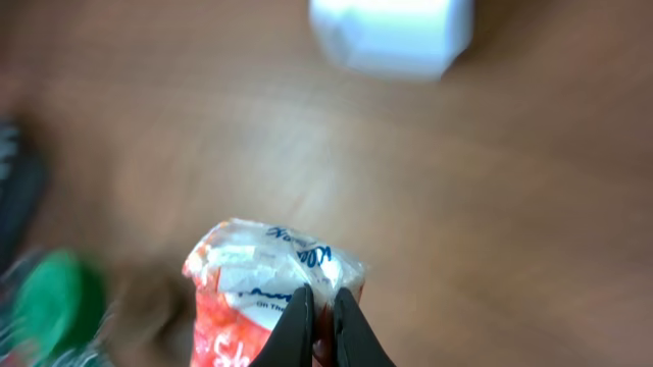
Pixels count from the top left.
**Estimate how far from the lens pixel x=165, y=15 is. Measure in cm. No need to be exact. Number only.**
38

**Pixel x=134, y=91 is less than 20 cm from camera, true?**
Nope.

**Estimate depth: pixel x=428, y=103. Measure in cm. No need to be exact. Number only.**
22

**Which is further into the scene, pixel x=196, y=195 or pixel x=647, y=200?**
pixel x=196, y=195

